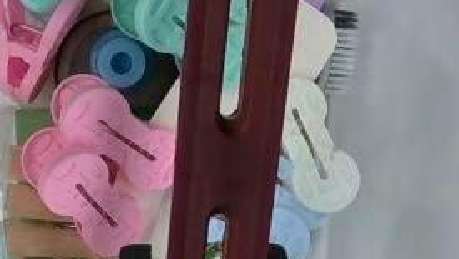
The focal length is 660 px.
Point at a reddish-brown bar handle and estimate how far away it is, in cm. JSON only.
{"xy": [232, 169], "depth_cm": 11.8}
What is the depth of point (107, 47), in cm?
21.3
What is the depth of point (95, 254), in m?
0.244
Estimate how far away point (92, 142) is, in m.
0.213
